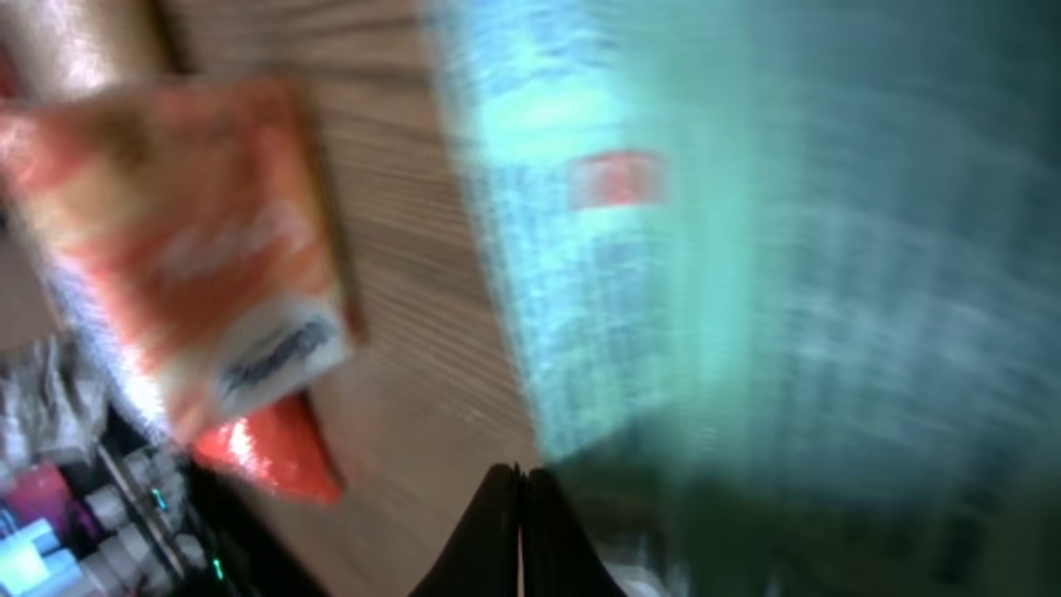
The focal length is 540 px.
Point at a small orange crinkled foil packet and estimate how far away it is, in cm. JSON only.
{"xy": [163, 184], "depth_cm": 10.2}
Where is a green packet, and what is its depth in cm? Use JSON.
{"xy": [760, 168], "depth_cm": 6.6}
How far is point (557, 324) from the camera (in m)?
0.099
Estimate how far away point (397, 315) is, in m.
0.135
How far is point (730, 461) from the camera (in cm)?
8.6
